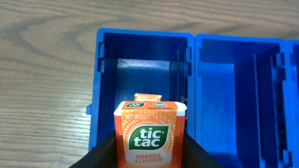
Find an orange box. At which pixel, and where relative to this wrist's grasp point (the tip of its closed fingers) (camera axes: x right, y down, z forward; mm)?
[150,132], offset (2, -11, -19)

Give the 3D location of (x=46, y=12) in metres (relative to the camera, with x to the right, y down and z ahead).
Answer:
(-0.160, -0.115, 0.240)

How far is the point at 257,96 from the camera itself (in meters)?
0.19

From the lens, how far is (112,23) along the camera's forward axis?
245mm

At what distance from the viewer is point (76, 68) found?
230 millimetres

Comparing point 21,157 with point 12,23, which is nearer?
point 21,157

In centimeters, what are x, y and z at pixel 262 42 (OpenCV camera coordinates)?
(13.0, -4.7, 16.8)

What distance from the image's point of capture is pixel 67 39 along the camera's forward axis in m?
0.24

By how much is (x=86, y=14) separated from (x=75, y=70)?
3.73 inches

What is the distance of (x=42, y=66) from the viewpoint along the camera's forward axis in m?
0.23

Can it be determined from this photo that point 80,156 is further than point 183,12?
No

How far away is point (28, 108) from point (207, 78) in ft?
0.89

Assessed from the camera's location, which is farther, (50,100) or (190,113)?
(50,100)

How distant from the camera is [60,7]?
0.24m

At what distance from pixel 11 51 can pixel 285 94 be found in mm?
365

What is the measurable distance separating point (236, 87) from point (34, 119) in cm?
30.7

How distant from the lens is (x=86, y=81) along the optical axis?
0.23 m

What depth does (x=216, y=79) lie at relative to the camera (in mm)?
241
